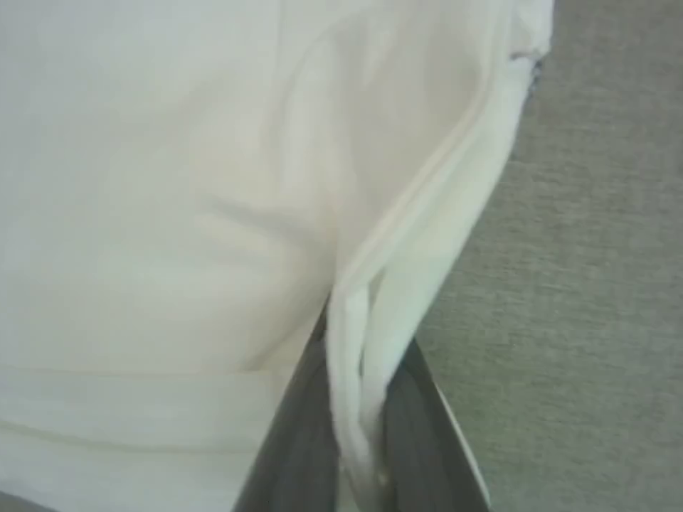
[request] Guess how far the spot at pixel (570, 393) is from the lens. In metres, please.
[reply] approximately 0.094 m
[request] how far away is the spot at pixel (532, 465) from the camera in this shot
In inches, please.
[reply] approximately 3.8 in
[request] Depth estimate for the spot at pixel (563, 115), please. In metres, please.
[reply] approximately 0.091 m
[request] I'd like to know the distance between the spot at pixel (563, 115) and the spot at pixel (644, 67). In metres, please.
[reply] approximately 0.027 m
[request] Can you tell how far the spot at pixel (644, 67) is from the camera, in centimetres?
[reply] approximately 8.9 cm
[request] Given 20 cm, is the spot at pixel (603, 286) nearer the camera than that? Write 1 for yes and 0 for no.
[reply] 1
